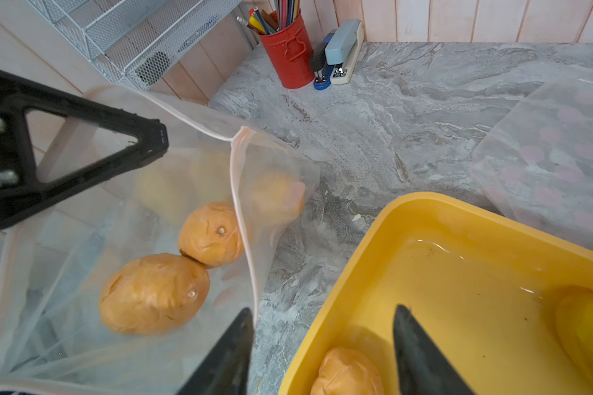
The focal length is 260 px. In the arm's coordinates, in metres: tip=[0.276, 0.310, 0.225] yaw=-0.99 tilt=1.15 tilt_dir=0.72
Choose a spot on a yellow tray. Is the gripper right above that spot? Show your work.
Yellow tray: pixel (430, 204)
Where the gripper would land: (392, 366)
Error right in the picture: about 0.065 m
Error up in the picture: about 0.123 m
Picture right, in the arm's axes = (cos(yaw), sin(yaw)) = (cos(-0.99), sin(-0.99)) = (0.549, -0.836)
Picture up, in the arm's axes = (-sin(yaw), cos(yaw)) = (0.836, 0.549)
Move = error right * picture right + error up * picture up = 0.065 * (0.549, -0.836) + 0.123 * (0.836, 0.549) = (0.139, 0.013) m
New position = tip + move = (0.276, 0.310) + (0.139, 0.013) = (0.415, 0.323) m
Length of the move = sqrt(0.139^2 + 0.013^2) = 0.140 m
Lined up (within 0.02 m)? 0.140 >= 0.02, so no
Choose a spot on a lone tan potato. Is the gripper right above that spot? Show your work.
Lone tan potato: pixel (348, 379)
Where the gripper would land: (392, 366)
Error right in the picture: about -0.031 m
Error up in the picture: about -0.011 m
Picture right, in the arm's axes = (cos(yaw), sin(yaw)) = (cos(-0.99), sin(-0.99)) = (0.549, -0.836)
Picture up, in the arm's axes = (-sin(yaw), cos(yaw)) = (0.836, 0.549)
Move = error right * picture right + error up * picture up = -0.031 * (0.549, -0.836) + (-0.011) * (0.836, 0.549) = (-0.026, 0.020) m
New position = tip + move = (0.276, 0.310) + (-0.026, 0.020) = (0.250, 0.330) m
Length of the move = sqrt((-0.026)^2 + 0.020^2) = 0.033 m
Lined up (within 0.02 m)? 0.033 >= 0.02, so no
